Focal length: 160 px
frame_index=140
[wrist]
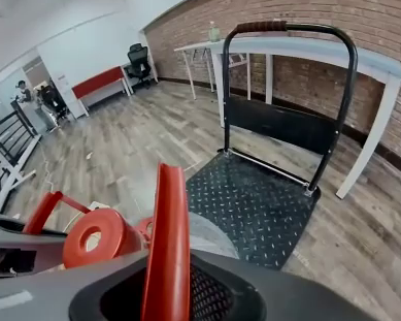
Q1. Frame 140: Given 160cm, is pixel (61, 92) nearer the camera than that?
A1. no

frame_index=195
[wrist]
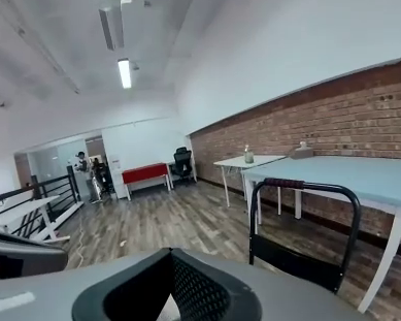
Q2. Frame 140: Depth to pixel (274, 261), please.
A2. 48.5cm

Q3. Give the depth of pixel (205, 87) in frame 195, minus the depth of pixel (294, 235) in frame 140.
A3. 247.0cm

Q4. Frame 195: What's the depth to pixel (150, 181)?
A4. 433.9cm

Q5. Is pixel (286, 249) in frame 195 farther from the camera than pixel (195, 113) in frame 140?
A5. no

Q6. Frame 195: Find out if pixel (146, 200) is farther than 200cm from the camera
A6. yes

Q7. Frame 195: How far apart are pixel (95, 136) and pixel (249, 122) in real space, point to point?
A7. 442.7cm

